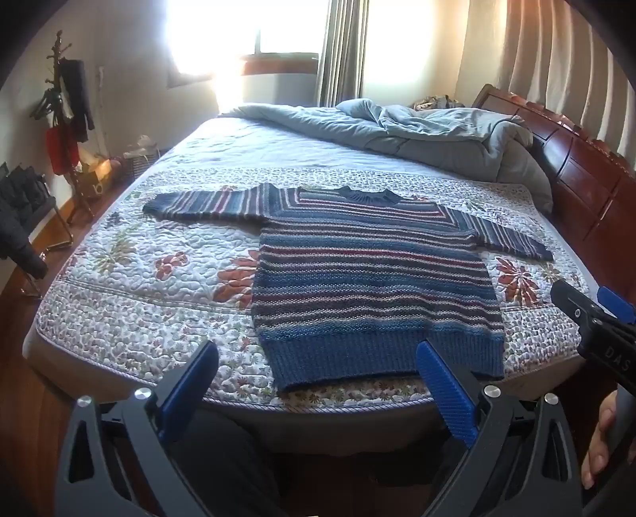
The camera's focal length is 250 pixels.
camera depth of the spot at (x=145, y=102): 148.8 cm
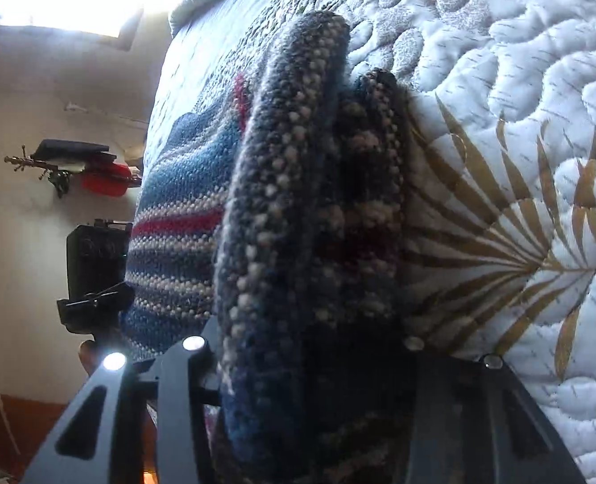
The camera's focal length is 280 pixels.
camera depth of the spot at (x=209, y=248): 11.7 cm
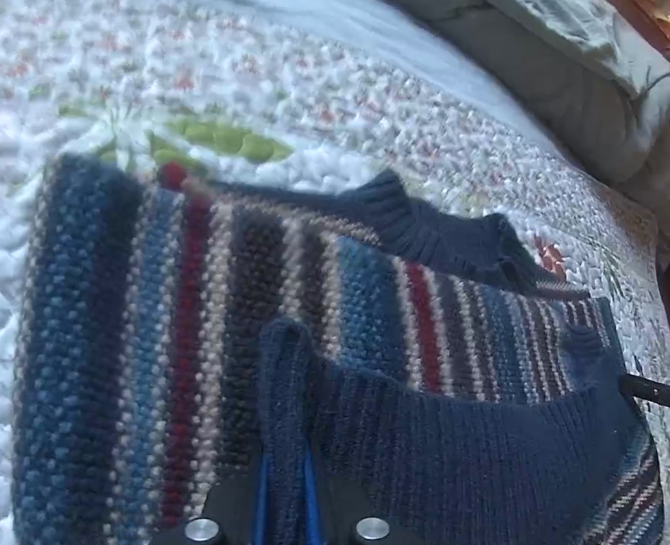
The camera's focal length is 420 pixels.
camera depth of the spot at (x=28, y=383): 9.1 cm
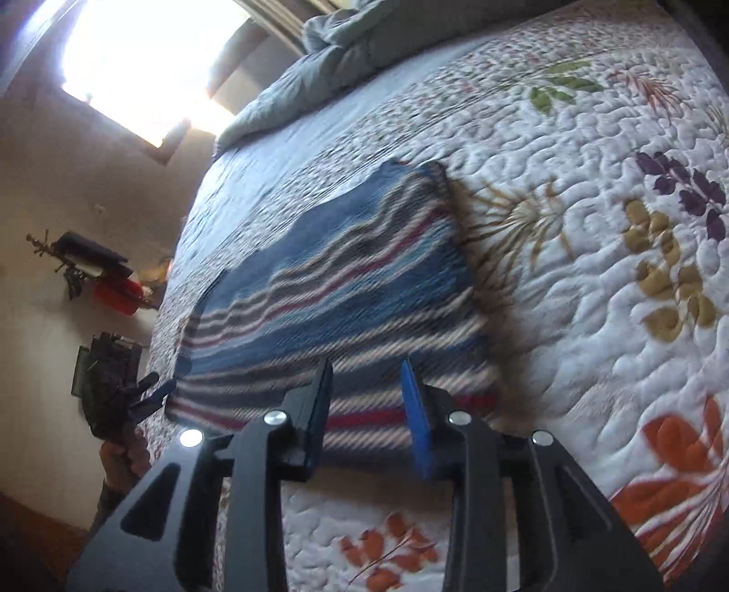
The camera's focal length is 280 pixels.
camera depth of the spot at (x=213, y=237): 75.5 cm
